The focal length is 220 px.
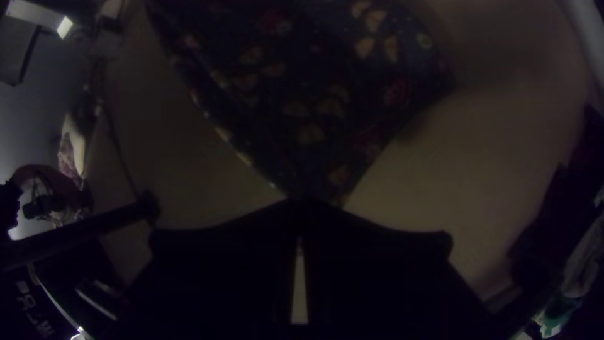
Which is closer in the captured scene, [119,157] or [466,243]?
[466,243]

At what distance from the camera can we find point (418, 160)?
175mm

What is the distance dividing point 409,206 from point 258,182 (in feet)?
0.492

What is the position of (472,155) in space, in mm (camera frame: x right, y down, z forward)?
(163, 11, 161)

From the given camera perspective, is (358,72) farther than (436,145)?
No

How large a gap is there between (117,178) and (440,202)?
0.490 metres

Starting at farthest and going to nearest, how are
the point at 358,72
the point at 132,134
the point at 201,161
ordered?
1. the point at 132,134
2. the point at 201,161
3. the point at 358,72

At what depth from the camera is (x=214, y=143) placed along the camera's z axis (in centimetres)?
22.4

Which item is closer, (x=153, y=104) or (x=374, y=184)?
(x=374, y=184)

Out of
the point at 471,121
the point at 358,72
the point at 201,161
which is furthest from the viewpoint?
the point at 201,161

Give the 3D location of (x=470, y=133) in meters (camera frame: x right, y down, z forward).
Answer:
(0.160, -0.011, 0.160)

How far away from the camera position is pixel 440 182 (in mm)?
171

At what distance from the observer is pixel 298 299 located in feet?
0.690

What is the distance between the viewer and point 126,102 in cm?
26.9

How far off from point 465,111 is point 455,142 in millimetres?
32

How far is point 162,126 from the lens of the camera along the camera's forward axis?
246 mm

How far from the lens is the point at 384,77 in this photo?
5.24 inches

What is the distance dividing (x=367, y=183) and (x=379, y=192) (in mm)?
15

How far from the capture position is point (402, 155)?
0.179m

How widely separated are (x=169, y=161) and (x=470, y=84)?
358 mm

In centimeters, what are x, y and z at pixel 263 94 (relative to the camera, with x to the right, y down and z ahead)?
(-3.1, -4.0, 16.7)

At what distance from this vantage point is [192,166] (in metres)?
0.235

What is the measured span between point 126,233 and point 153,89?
0.299 meters
